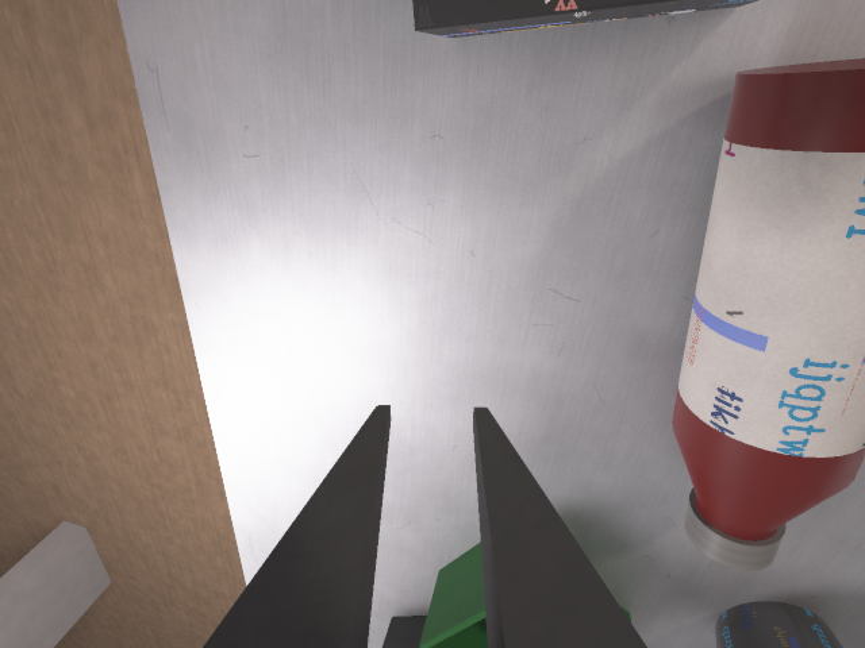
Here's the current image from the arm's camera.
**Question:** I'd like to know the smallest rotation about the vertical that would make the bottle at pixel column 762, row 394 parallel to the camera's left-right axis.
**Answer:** 85°

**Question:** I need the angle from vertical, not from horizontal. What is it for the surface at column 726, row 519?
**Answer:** 54°

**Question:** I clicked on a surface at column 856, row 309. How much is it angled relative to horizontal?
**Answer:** 1°

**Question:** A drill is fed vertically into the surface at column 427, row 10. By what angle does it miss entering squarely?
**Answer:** 0°

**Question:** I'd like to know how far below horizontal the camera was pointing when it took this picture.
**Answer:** 58°

